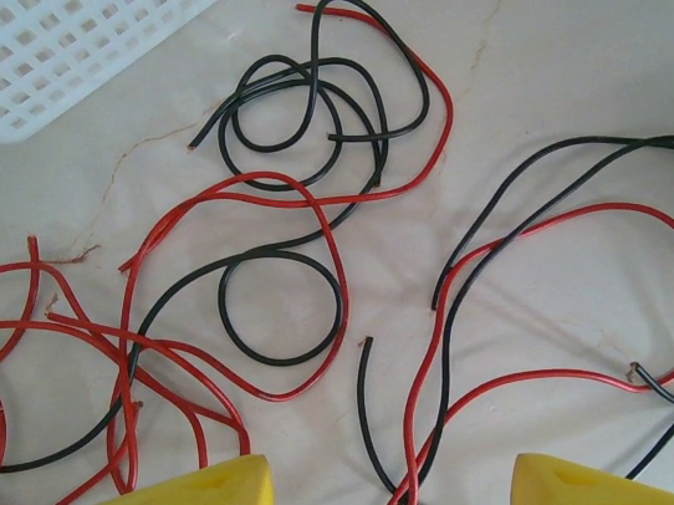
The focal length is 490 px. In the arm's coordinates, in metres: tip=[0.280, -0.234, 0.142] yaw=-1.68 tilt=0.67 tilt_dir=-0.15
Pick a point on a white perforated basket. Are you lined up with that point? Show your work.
White perforated basket: at (52, 50)
Where the gripper would land, going straight down: (383, 438)
Error right in the image ≈ -0.131 m
Error up in the image ≈ 0.155 m
Image right, in the arm's axes = (cos(yaw), sin(yaw)) = (cos(-1.68), sin(-1.68)) = (-0.109, -0.994)
Image up, in the arm's axes = (-sin(yaw), cos(yaw)) = (0.994, -0.109)
Move = error right * image right + error up * image up = -0.131 * (-0.109, -0.994) + 0.155 * (0.994, -0.109) = (0.168, 0.113) m
New position = tip + move = (0.280, -0.234) + (0.168, 0.113) = (0.448, -0.121) m
Length of the move = sqrt(0.168^2 + 0.113^2) = 0.202 m
Lined up (within 0.02 m)? 0.202 >= 0.02, so no
